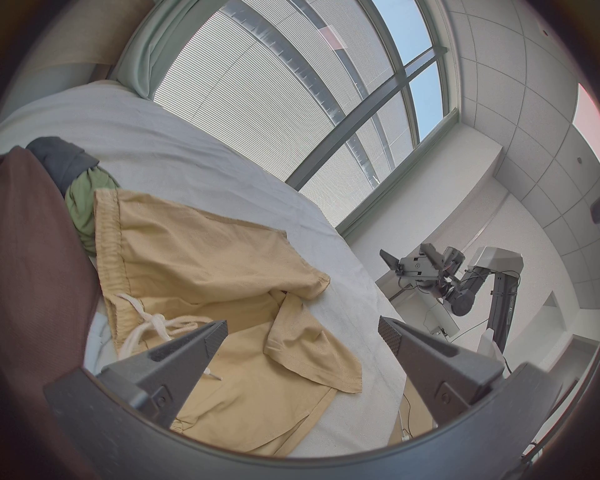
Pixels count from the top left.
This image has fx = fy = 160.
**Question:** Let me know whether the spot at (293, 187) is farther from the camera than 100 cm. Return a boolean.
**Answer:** True

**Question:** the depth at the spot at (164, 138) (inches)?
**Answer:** ~14.5 in.

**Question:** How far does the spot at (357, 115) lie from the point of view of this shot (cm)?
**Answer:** ~119.3 cm.

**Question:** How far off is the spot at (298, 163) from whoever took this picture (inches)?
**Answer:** ~56.6 in.

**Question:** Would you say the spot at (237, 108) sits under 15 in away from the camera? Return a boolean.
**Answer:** False

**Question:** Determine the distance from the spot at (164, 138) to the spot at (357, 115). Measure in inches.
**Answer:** ~58.8 in.

